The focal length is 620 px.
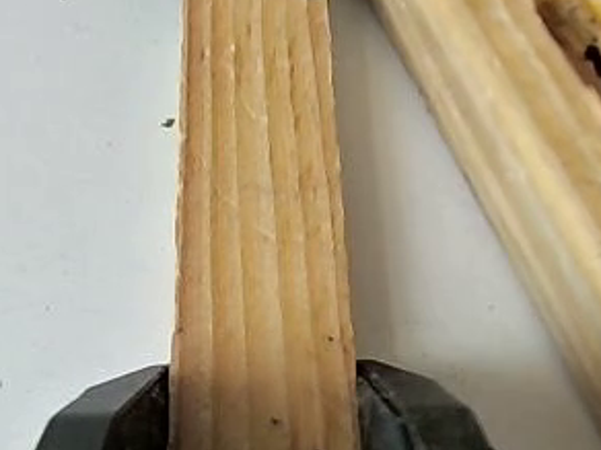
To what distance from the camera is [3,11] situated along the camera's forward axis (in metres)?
0.140

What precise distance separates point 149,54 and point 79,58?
15mm

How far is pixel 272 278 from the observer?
9.9cm

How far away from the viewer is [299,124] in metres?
0.114

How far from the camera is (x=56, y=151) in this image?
4.90 inches

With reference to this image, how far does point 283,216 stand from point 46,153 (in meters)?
0.053

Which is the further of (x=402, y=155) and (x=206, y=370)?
(x=402, y=155)

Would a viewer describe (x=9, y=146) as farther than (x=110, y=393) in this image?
Yes

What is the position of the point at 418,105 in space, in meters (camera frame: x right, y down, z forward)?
(0.024, -0.024, 0.138)

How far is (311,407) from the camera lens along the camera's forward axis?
8.8cm

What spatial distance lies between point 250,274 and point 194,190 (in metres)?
0.018

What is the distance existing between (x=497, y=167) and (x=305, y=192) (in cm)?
3.4

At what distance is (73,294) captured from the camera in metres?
0.110

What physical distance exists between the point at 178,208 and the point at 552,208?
2.32 inches

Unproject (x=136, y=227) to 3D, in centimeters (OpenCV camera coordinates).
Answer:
(-3.1, 0.0, 11.9)

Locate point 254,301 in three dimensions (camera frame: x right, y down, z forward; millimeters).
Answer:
(-7, 12, 97)

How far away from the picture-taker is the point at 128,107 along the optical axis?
0.132 m

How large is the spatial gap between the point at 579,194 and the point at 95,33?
101 mm

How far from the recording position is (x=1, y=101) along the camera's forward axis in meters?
0.129

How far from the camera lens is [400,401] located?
7.7 centimetres
